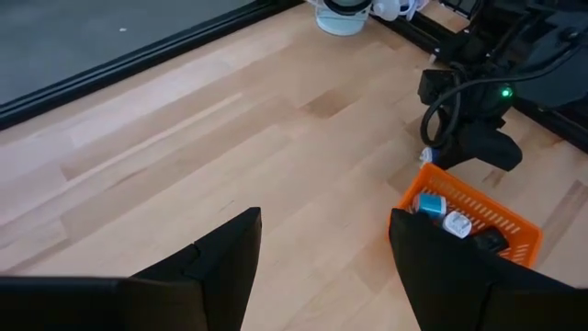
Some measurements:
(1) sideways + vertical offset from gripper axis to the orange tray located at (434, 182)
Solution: 17.4 centimetres right / 9.9 centimetres down
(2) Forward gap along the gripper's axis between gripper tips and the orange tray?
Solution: 27.3 centimetres
